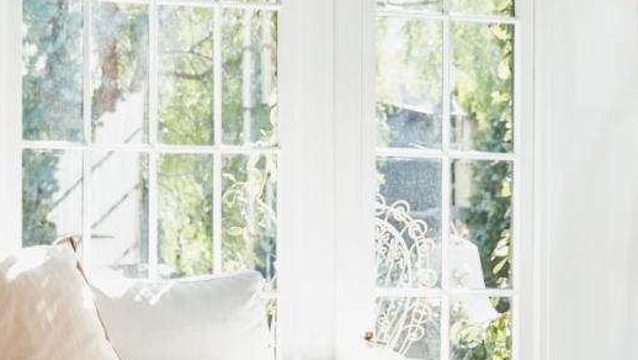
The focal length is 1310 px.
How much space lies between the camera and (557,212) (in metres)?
4.82

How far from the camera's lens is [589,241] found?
15.9 feet

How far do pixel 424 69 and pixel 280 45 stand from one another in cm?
56

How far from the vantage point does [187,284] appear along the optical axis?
410 cm

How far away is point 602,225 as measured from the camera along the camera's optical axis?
488 centimetres

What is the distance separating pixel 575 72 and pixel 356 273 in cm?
111

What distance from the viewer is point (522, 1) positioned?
4824 mm

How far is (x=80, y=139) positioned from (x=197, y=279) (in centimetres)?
61

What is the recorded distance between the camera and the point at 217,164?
442cm

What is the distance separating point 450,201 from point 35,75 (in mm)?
1553

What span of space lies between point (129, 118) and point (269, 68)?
1.72ft

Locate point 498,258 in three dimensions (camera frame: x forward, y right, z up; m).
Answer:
(4.81, 0.65, -0.29)

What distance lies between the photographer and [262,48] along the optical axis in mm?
4495

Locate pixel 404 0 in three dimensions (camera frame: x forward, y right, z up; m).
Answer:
(4.68, 0.30, 0.63)

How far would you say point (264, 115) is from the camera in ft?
14.7

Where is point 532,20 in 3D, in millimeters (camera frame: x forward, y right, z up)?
(4821, 767, 575)

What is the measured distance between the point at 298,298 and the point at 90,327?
40.4 inches

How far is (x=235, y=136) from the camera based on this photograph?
4.46 m
